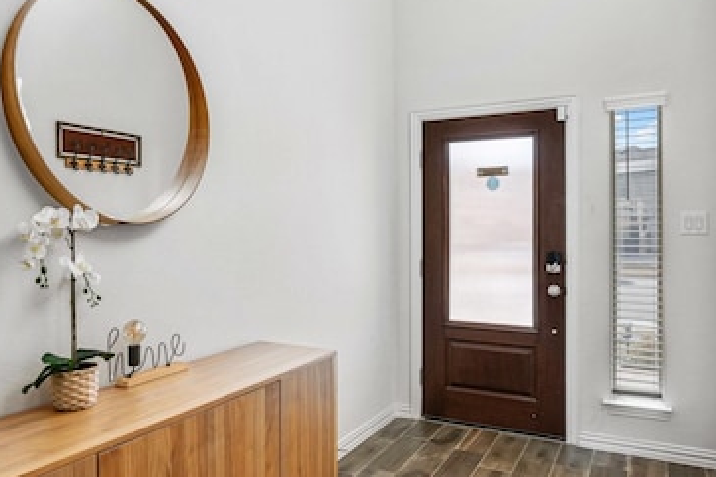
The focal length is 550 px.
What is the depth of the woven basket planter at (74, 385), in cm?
160.9
